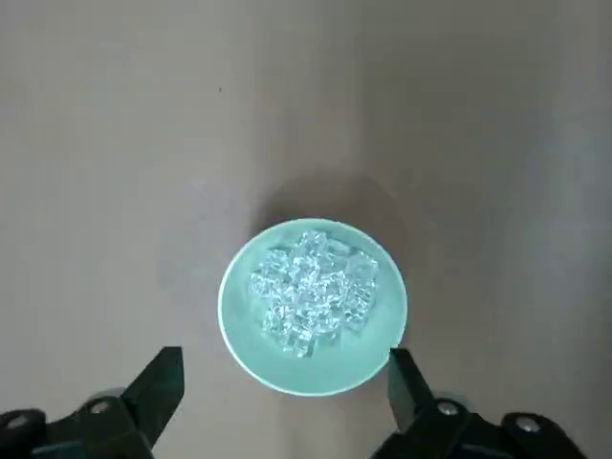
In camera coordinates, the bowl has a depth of 26.8 cm.
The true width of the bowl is 13.5 cm.
